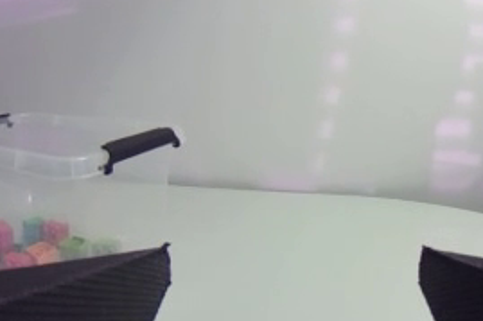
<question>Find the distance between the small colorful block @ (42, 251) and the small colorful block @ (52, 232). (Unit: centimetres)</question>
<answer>roughly 4.0 centimetres</answer>
